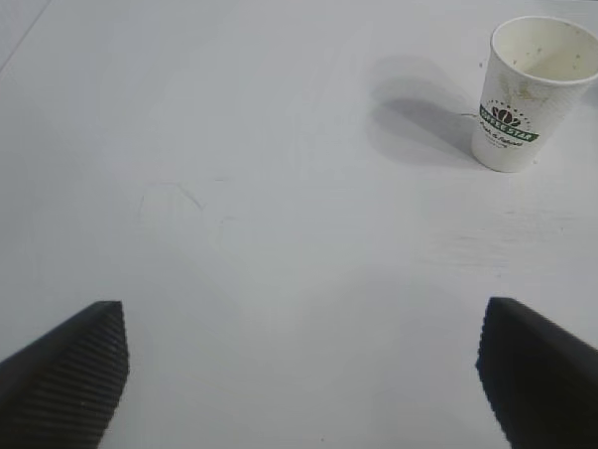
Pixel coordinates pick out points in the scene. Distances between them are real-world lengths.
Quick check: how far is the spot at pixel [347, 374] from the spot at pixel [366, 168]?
About 19.8 centimeters
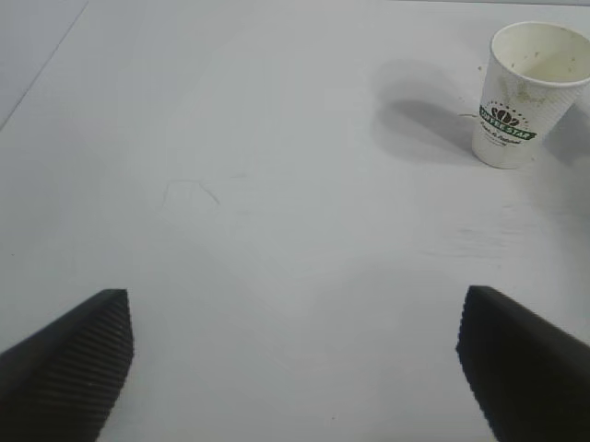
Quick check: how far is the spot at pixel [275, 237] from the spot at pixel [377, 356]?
About 13.8 centimeters
